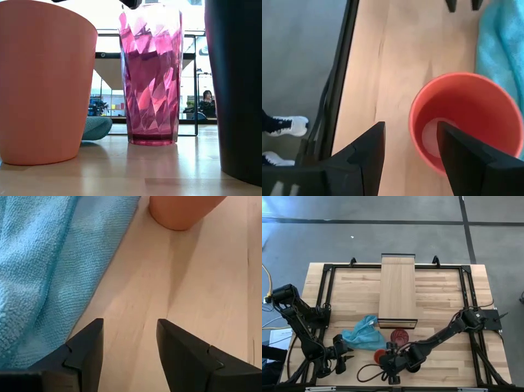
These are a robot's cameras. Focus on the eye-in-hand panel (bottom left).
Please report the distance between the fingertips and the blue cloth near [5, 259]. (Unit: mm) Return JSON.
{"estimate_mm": 97}
